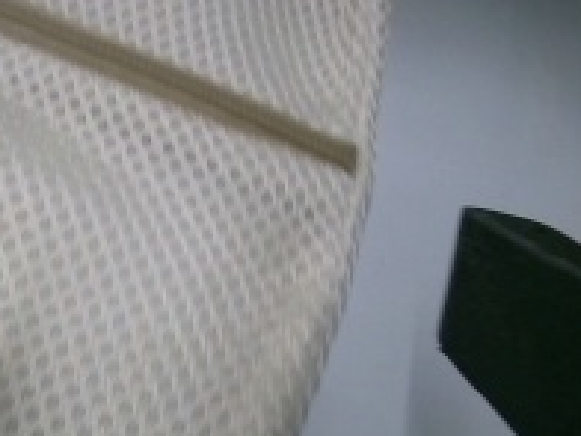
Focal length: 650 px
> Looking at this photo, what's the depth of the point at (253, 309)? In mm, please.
Approx. 130 millimeters
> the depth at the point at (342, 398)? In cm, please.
Approx. 13.2 centimeters
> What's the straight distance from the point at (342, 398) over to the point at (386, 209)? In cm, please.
Approx. 4.9 centimeters
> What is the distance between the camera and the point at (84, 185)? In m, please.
Approx. 0.129 meters
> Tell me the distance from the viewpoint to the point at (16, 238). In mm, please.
Approx. 119 millimeters
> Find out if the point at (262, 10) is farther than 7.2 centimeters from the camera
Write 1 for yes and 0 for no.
1
